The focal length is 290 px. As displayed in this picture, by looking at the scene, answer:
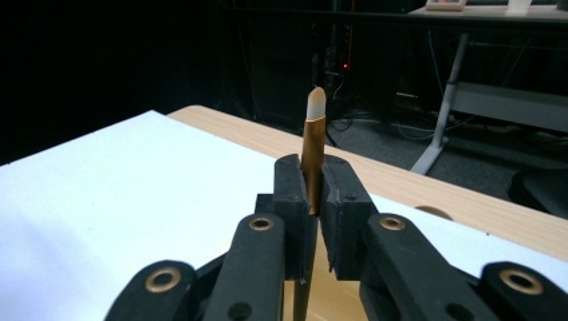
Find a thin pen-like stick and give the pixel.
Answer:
(312, 143)

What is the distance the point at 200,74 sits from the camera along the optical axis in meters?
1.605

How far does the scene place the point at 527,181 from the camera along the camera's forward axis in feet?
2.265

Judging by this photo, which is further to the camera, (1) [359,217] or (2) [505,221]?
(2) [505,221]

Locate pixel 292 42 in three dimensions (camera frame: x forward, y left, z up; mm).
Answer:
(1485, -51, 607)

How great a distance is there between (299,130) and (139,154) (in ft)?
4.434

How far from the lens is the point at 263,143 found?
50.4 cm

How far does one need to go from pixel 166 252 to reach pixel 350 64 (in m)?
1.952

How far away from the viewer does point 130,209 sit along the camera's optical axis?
1.134 feet

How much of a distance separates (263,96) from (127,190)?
1409 mm

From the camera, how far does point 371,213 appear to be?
0.077 meters

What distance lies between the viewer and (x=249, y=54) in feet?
5.165

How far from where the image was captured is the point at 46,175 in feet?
1.359

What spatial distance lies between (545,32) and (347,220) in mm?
930

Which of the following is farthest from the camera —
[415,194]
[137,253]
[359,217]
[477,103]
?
[477,103]

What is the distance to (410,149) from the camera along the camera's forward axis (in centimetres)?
162.5

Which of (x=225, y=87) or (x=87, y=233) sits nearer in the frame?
(x=87, y=233)

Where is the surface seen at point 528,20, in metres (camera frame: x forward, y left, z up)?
(0.707, -0.601, 0.342)
